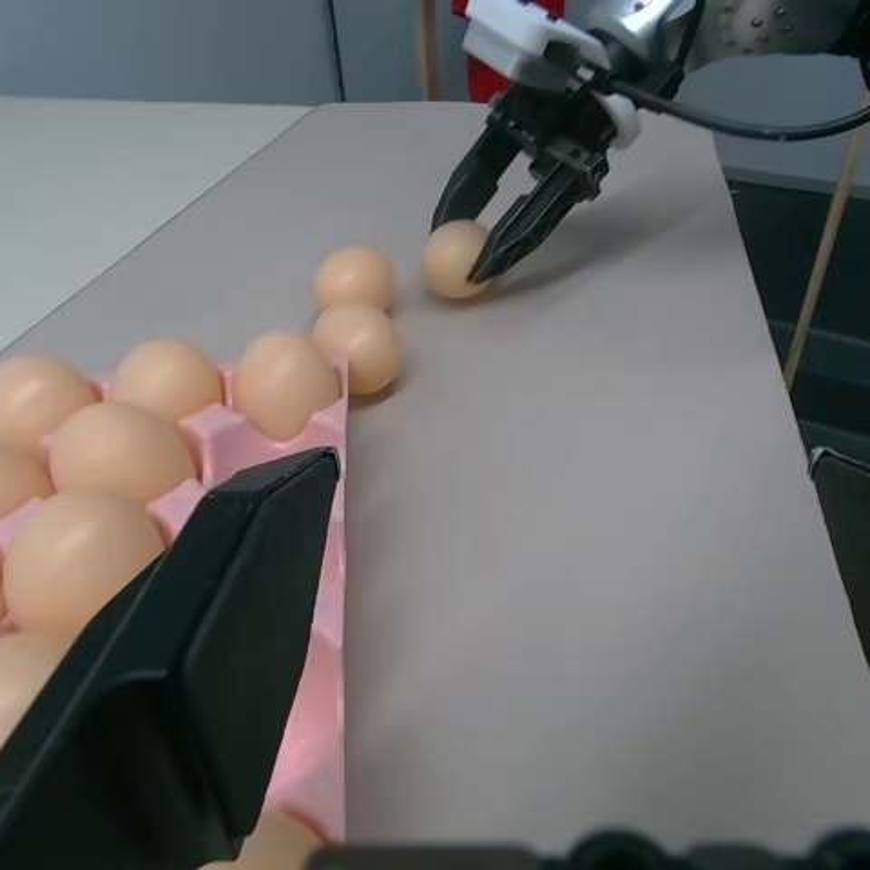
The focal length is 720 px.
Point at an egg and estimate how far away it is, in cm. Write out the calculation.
Location: (111, 448)
Opposite edges: (53, 441), (193, 462)
Span in pixels = sqrt((193 - 53)**2 + (462 - 441)**2) = 142 px
True span ~ 4.0 cm
Distance = focal length * true span / span in pixels = 720 * 4.0 / 142 = 20.3 cm
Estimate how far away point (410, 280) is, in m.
0.409
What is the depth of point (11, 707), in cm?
14.6
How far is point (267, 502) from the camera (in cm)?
7.8
